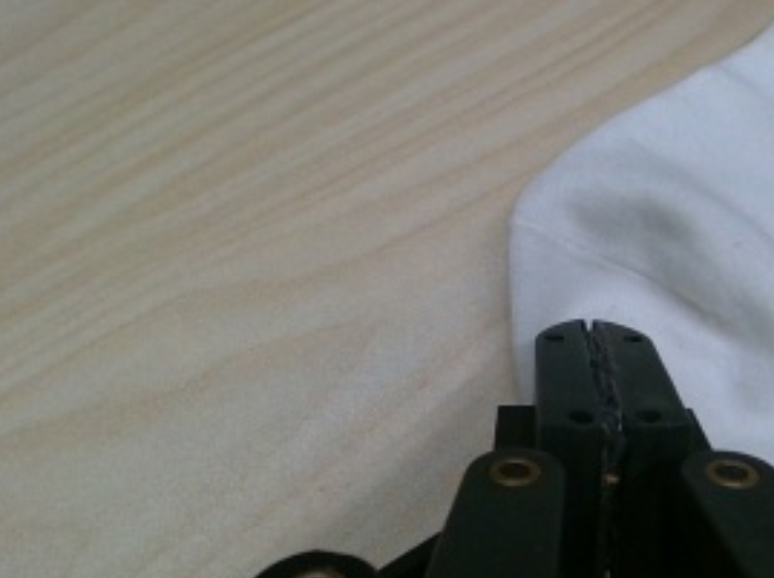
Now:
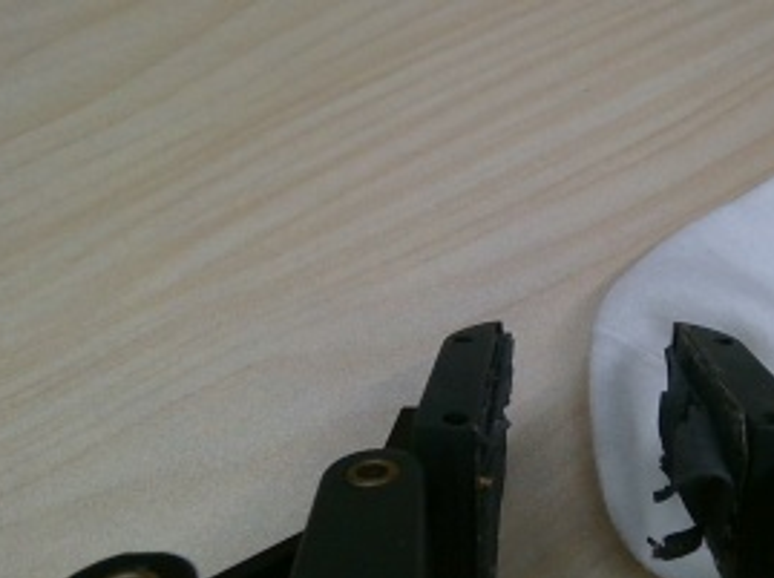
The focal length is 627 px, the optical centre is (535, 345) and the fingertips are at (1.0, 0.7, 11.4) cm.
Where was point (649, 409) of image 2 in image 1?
[569, 298]
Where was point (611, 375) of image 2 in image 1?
[529, 265]
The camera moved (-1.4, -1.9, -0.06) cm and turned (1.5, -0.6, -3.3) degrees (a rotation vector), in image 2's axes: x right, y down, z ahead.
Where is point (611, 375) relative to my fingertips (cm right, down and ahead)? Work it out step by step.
Match in image 1: (529, 265)
Lens distortion: small
Corrected for the turn = (529, 265) rotated by (-1.5, 0.6, 3.3) degrees = (540, 282)
Shift in y = 282 − 375 = -93 px
Pixels from centre = 282 − 345 = -63 px
Depth = (focal length × move down − pixels from centre × move ahead) ÷ shift = (627 × (-1.9) − (-63) × (-0.06)) ÷ (-93) = (-1191.3 − 3.78) ÷ (-93) = -1195.08 ÷ (-93) = 12.9 cm
Right of the camera = (x − centre x) × depth ÷ focal length = (611 − 535) × 12.9 ÷ 627 = 1.6 cm
Down from the camera = (y − centre y) × depth ÷ focal length = (375 − 345) × 12.9 ÷ 627 = 0.6 cm
Offset = (right, down, depth) − fingertips = (1.6, 0.6, 12.9) − (1.0, 0.7, 11.4) = (0.6, -0.1, 1.5) cm
Is that point where the fingertips would close? maybe
